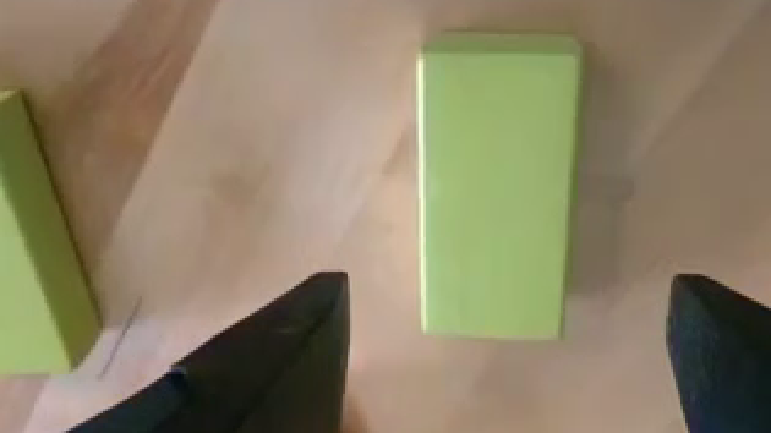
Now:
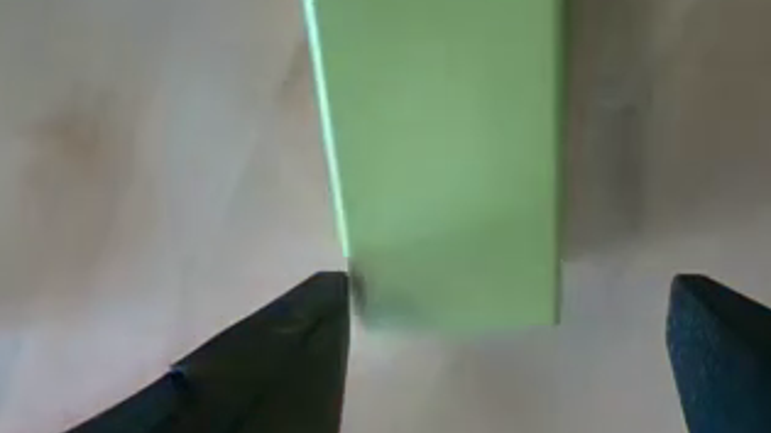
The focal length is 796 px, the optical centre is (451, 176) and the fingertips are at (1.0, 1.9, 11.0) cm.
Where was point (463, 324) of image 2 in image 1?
[497, 337]
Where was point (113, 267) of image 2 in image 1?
[246, 283]
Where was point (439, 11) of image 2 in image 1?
[504, 126]
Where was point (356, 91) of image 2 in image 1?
[441, 179]
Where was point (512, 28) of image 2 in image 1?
[549, 139]
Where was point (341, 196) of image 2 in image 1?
[424, 247]
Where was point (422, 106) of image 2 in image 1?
[487, 184]
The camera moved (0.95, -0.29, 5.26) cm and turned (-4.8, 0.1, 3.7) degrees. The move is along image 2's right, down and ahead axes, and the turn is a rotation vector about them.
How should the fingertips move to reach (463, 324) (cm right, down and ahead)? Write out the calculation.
Match in image 1: (497, 337)
Lens distortion: small
Without the rotation = (497, 337) rotated by (4.8, -0.1, -3.7) degrees = (503, 265)
Shift in y = 265 - 324 = -59 px
Pixels from centre = 265 - 176 = 89 px
Depth = (focal length * move down - pixels from centre * move ahead) / shift = (796 * (-0.29) - 89 * 5.26) / (-59) = (-230.84 - 468.14) / (-59) = -698.98 / (-59) = 11.8 cm
Right of the camera = (x - centre x) * depth / focal length = (463 - 451) * 11.8 / 796 = 0.2 cm
Down from the camera = (y - centre y) * depth / focal length = (324 - 176) * 11.8 / 796 = 2.2 cm
Offset = (right, down, depth) - fingertips = (0.2, 2.2, 11.8) - (1.0, 1.9, 11.0) = (-0.8, 0.3, 0.8) cm
Between the fingers? maybe
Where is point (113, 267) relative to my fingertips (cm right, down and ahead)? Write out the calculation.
Match in image 1: (246, 283)
Lens distortion: small
Without the rotation = (246, 283) rotated by (4.8, -0.1, -3.7) degrees = (251, 229)
Shift in x = 251 - 113 = 138 px
Pixels from centre = 251 - 451 = -200 px
Depth = (focal length * move right - pixels from centre * move ahead) / shift = (796 * 0.95 - (-200) * 5.26) / 138 = (756.2 - (-1052)) / 138 = 1808.2 / 138 = 13.1 cm
Right of the camera = (x - centre x) * depth / focal length = (113 - 451) * 13.1 / 796 = -5.6 cm
Down from the camera = (y - centre y) * depth / focal length = (267 - 176) * 13.1 / 796 = 1.5 cm
Offset = (right, down, depth) - fingertips = (-5.6, 1.5, 13.1) - (1.0, 1.9, 11.0) = (-6.6, -0.4, 2.1) cm
Between the fingers? no
